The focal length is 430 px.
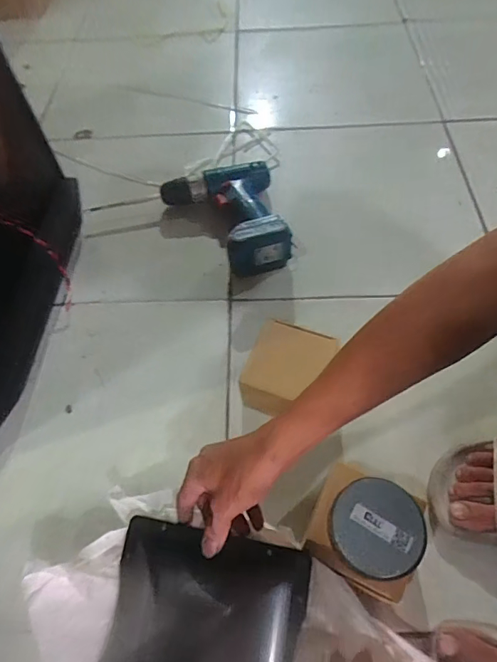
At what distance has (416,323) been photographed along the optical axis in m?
0.315

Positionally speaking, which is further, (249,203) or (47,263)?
(249,203)

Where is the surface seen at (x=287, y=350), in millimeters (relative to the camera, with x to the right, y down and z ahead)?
(45, 23, 500)

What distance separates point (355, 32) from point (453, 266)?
1098 mm

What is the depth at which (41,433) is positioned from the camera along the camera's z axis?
53.6cm

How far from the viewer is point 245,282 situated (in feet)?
2.088

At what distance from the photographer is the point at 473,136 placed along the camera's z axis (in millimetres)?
843

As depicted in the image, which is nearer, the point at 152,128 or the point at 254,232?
the point at 254,232

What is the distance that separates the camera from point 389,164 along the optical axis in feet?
2.766

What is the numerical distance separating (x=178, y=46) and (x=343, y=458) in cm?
95.6

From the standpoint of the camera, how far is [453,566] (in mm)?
447

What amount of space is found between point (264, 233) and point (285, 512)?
360 mm

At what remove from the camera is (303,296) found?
2.065ft

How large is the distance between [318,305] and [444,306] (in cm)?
32.3

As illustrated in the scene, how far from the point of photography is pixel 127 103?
2.985 feet

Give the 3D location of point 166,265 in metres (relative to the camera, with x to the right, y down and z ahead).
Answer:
(-0.126, -0.099, 0.658)

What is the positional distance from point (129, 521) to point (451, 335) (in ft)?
1.185

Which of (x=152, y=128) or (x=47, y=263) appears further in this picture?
(x=152, y=128)

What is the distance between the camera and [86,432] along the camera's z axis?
1.750ft

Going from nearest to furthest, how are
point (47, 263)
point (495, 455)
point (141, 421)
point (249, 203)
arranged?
point (495, 455), point (141, 421), point (47, 263), point (249, 203)

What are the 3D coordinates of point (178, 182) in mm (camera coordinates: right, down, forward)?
(-114, -241, 700)

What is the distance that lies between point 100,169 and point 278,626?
748 millimetres

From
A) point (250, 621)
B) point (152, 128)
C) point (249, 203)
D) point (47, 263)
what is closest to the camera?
point (250, 621)
